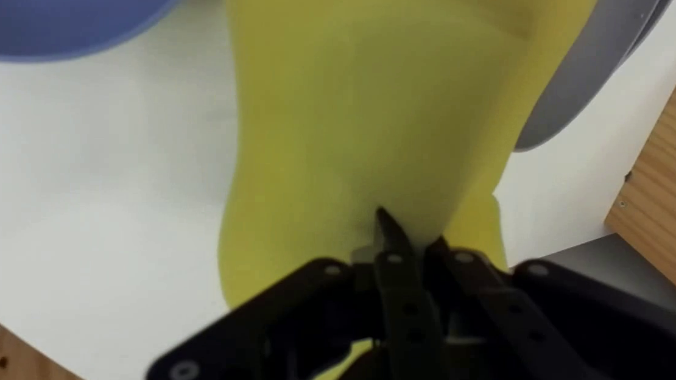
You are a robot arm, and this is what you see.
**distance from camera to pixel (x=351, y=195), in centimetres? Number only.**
15.6

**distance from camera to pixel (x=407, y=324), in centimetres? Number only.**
9.3

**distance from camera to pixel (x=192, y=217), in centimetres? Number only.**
36.6

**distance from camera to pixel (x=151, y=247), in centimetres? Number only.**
37.4

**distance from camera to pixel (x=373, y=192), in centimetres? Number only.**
15.2

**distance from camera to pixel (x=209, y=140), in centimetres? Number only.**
32.5

